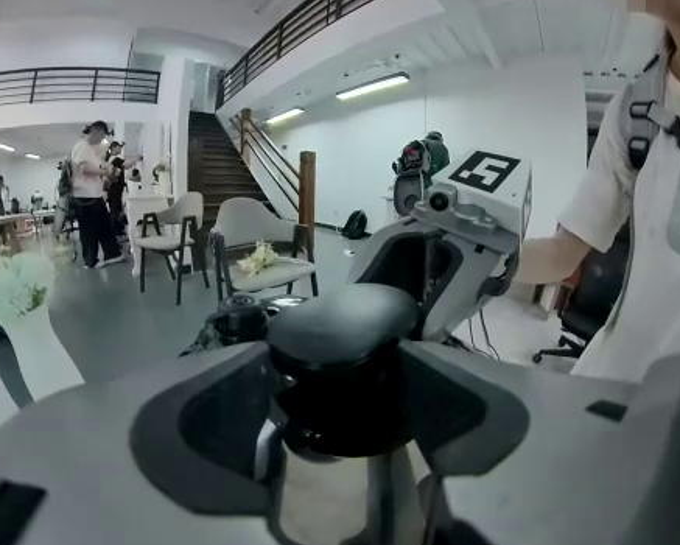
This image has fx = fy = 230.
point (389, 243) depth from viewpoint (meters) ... 0.20
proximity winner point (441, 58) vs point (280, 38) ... point (441, 58)
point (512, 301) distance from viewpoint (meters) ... 2.25
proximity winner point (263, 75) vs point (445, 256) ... point (445, 256)
